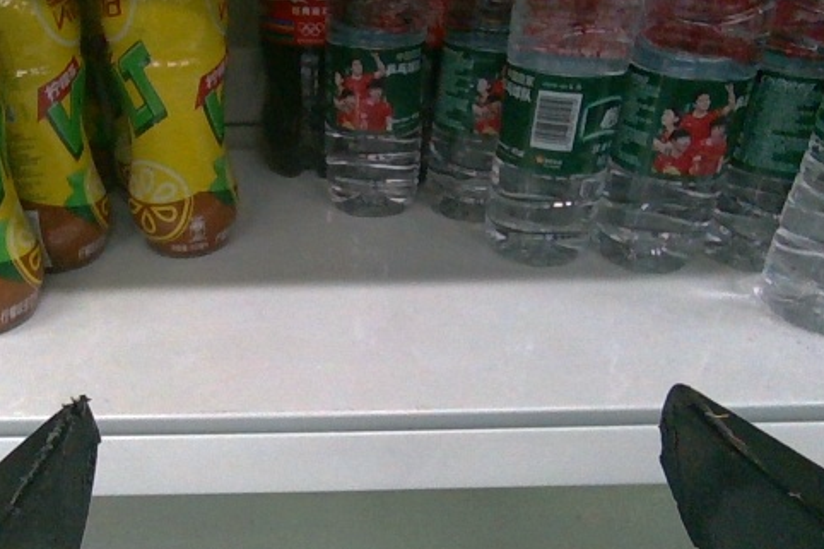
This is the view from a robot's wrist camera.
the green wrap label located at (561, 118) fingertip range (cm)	31.3
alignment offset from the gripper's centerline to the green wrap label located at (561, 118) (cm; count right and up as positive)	[12.5, -4.2]
